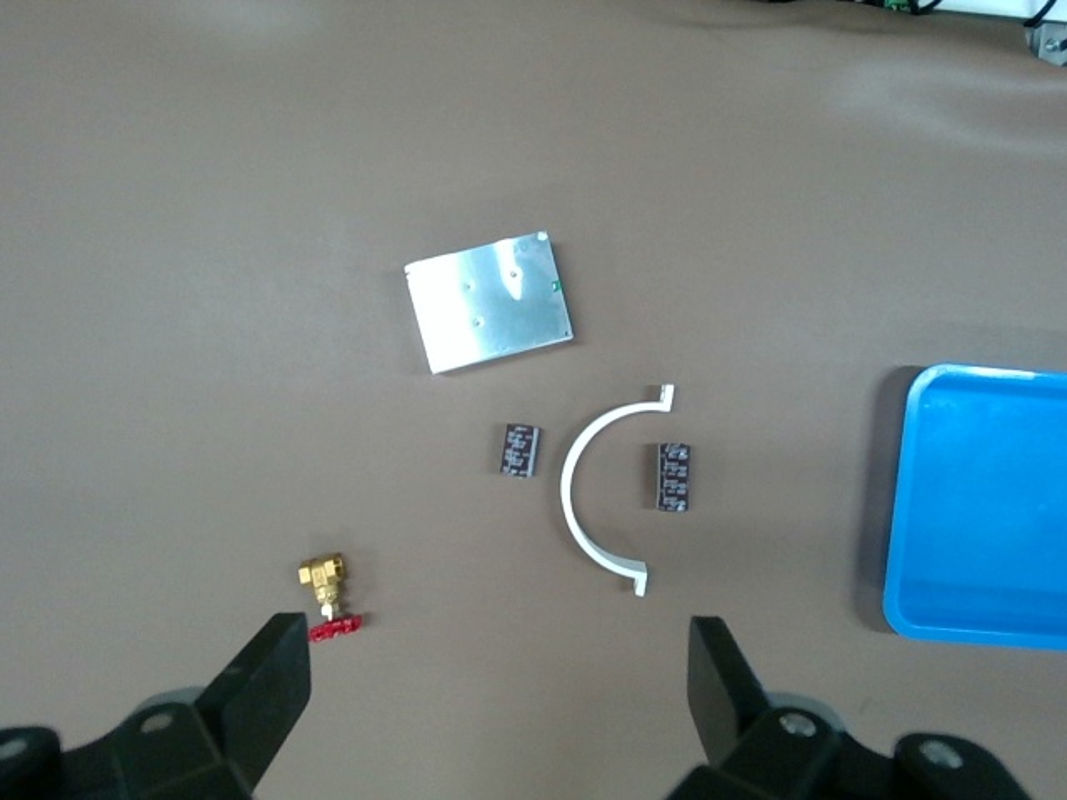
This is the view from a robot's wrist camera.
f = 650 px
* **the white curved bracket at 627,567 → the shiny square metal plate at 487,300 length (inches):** 10.9
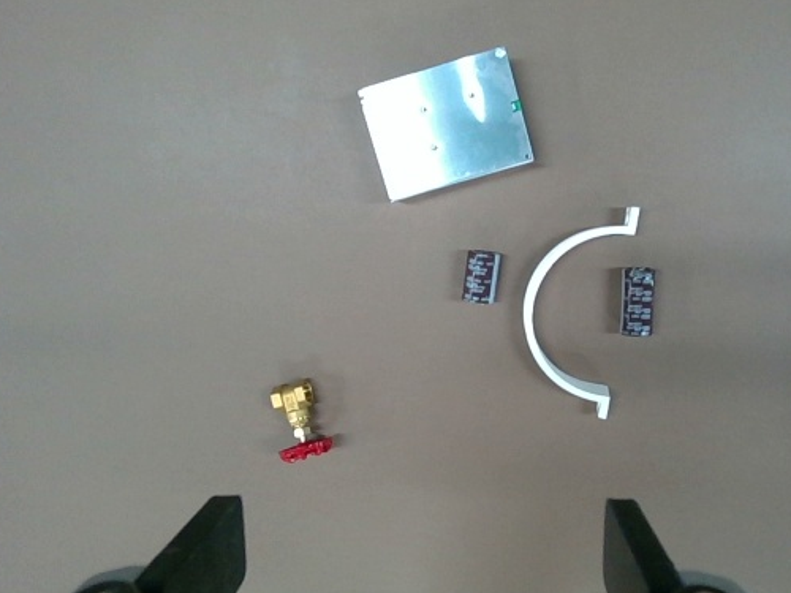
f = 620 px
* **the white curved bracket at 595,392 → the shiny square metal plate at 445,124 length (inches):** 11.1
